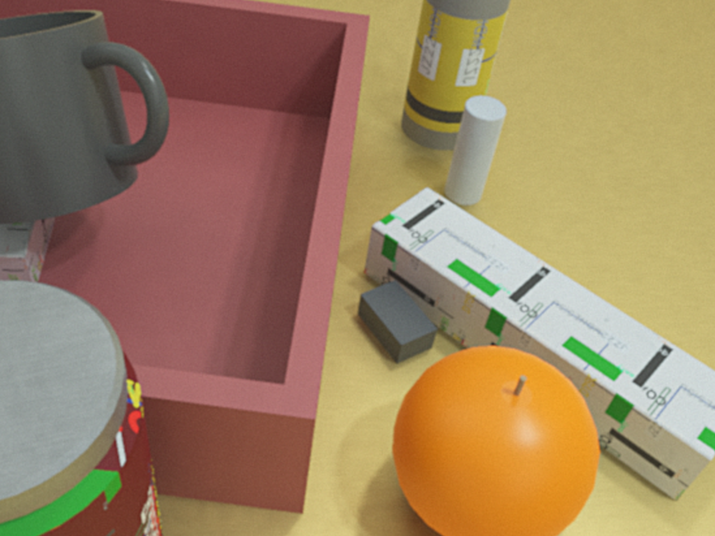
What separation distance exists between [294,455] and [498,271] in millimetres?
154

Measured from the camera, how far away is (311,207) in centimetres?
47.6

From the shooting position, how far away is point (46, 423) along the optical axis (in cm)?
20.5

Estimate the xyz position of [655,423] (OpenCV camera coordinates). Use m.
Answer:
(0.131, 0.068, 0.353)

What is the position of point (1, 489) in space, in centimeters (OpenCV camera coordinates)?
(-8.8, 5.5, 19.2)

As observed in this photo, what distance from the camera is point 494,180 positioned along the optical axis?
1.697 feet

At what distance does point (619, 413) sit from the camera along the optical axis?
36.5 centimetres

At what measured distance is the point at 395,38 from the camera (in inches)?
24.72

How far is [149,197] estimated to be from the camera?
46.7 centimetres

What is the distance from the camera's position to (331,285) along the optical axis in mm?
336

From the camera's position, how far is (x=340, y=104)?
0.43 m

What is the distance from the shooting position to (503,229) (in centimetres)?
48.5

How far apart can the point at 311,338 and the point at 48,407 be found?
125 mm

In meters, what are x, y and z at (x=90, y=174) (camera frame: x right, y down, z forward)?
(-0.123, -0.043, 0.362)
